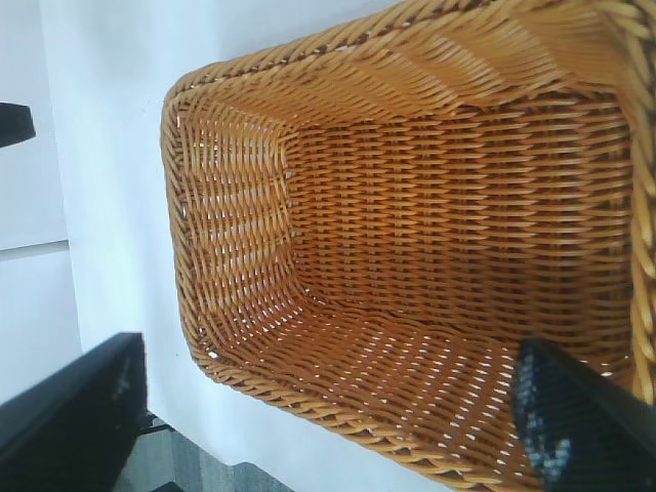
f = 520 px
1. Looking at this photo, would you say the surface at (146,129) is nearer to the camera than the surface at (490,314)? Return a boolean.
False
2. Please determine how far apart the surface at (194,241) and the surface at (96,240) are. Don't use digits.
Three hundred thirty millimetres.
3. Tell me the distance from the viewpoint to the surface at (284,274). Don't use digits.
Three hundred seventy-seven millimetres.
